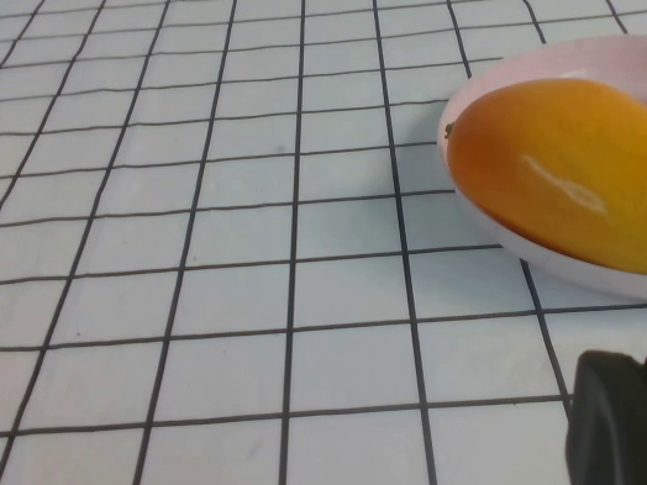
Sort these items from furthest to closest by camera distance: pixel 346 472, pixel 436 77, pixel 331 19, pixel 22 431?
pixel 331 19 → pixel 436 77 → pixel 22 431 → pixel 346 472

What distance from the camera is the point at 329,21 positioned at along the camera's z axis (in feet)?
1.548

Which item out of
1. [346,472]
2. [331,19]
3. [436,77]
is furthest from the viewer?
[331,19]

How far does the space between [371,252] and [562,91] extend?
0.323 feet

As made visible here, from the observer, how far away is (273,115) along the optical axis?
0.399 m

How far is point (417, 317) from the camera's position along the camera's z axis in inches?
11.09

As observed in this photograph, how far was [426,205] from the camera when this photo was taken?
330mm

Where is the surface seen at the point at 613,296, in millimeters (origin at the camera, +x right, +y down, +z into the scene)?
(109, 20, 279)

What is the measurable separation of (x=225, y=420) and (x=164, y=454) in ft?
0.073

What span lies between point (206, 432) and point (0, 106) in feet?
0.893

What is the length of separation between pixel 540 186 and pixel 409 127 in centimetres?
11.3

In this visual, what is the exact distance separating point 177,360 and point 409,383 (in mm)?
86

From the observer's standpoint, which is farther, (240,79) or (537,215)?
(240,79)

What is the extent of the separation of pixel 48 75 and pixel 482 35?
0.847 ft

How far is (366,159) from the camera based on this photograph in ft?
1.181

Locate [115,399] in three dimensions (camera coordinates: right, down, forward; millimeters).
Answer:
(-74, 56, 269)

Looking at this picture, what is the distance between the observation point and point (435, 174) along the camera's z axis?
34.6 centimetres

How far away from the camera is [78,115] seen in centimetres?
42.0

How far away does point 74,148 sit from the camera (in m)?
0.396

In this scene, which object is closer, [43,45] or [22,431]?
[22,431]

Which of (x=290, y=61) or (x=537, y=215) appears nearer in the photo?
(x=537, y=215)

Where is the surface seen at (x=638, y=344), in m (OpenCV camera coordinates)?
(0.111, 0.036, 0.261)

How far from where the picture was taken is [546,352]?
263 mm
